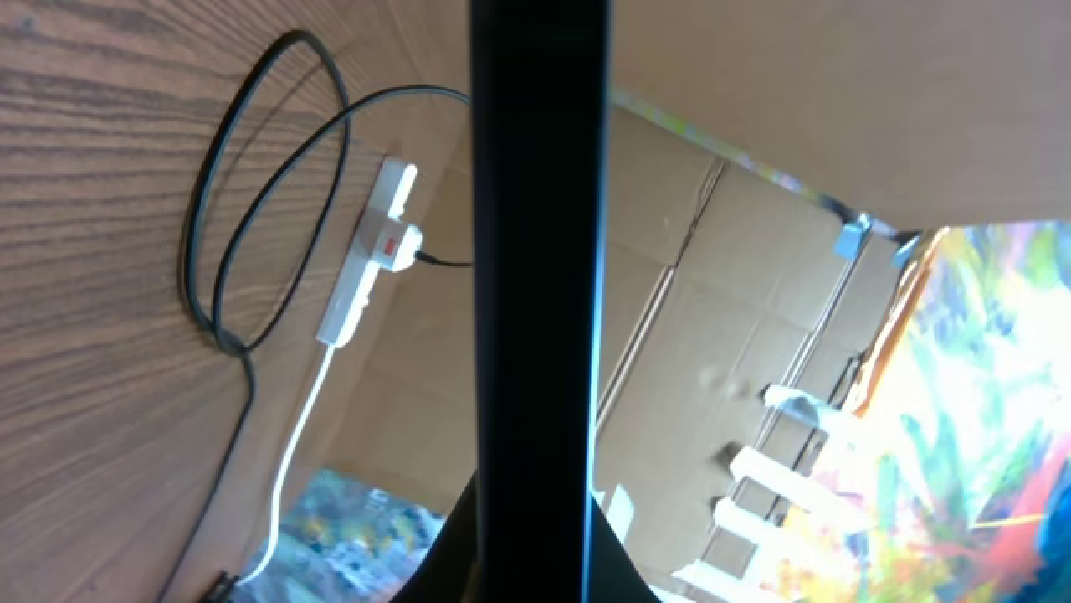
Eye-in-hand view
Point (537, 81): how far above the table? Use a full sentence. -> Relative to the table, the height of point (537, 81) is 13.5 cm.
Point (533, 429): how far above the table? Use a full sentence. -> Measured up from the table, point (533, 429) is at 14.8 cm.
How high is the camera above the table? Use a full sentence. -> The camera is 13.8 cm above the table.
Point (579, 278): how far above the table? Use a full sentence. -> Relative to the table, the height of point (579, 278) is 14.6 cm.
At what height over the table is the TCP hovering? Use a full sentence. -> The tool tip's height over the table is 16.0 cm.
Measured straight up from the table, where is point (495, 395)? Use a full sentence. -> Point (495, 395) is 14.3 cm above the table.
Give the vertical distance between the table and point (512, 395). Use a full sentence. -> Measured up from the table, point (512, 395) is at 14.5 cm.
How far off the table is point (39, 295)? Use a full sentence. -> Measured up from the table, point (39, 295) is at 0.0 cm.
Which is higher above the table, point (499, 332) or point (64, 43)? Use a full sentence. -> The one that's higher is point (499, 332).
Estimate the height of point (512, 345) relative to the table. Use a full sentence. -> Measured up from the table, point (512, 345) is at 14.3 cm.
